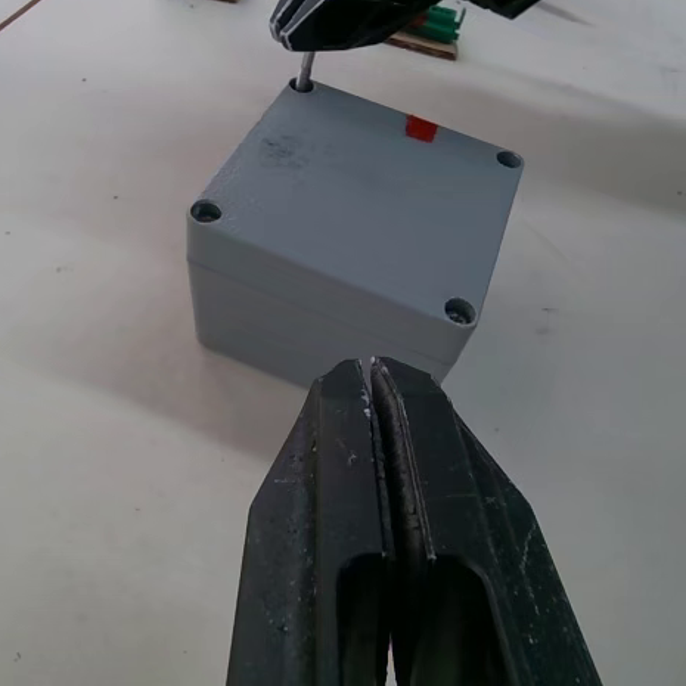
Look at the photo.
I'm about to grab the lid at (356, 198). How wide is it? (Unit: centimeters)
7.4 centimeters
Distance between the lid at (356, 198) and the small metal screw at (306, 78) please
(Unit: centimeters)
4.9 centimeters
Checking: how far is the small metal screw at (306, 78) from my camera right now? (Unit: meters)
0.174 meters
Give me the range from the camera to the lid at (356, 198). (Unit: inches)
5.9 inches
